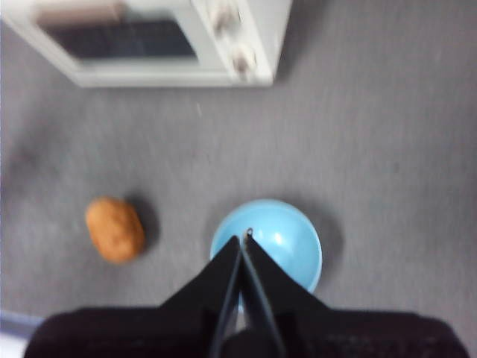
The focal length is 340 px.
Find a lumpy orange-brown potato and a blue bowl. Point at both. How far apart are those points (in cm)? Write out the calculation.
Lumpy orange-brown potato: pixel (116, 231), depth ≈ 42.1 cm
Blue bowl: pixel (284, 231), depth ≈ 39.1 cm
Gap in the image plane ≈ 20.6 cm
Depth gap = 42.1 - 39.1 = 3.0 cm
Distance = √(gap in the image plane² + depth gap²) = √(20.6² + 3.0²) = 20.8 cm
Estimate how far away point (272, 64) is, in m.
0.465
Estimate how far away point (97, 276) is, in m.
0.468
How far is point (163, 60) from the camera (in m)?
0.497
